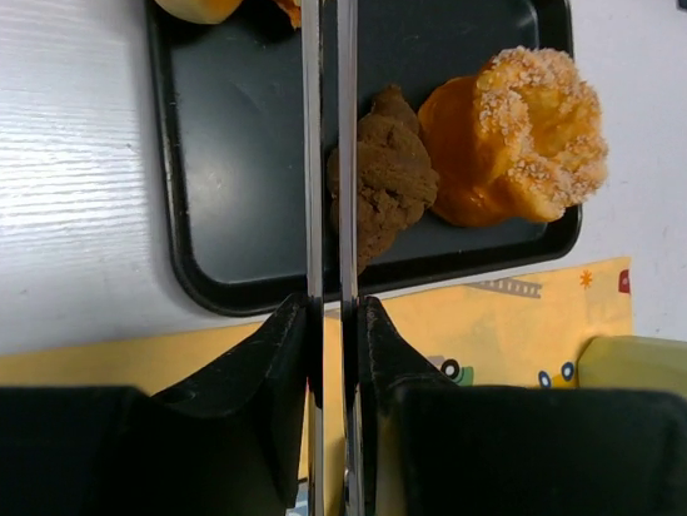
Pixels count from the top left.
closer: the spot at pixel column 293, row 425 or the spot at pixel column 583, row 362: The spot at pixel column 293, row 425.
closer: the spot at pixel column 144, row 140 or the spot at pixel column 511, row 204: The spot at pixel column 144, row 140.
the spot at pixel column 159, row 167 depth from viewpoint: 10 inches.
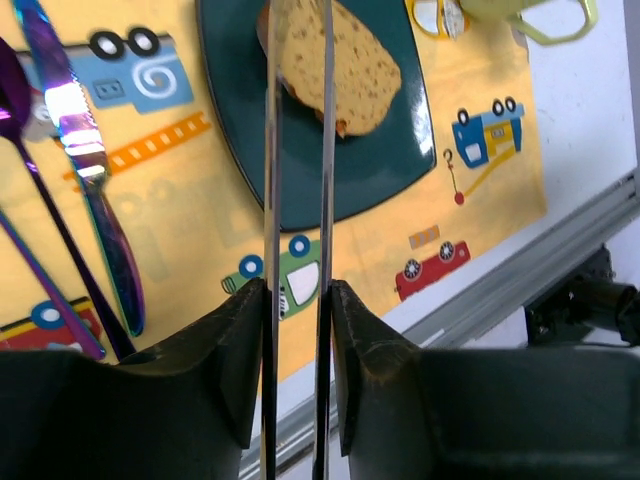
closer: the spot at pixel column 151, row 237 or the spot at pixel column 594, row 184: The spot at pixel column 151, row 237.
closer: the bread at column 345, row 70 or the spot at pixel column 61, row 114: The spot at pixel column 61, row 114.
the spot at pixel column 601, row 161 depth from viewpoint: 21 inches.
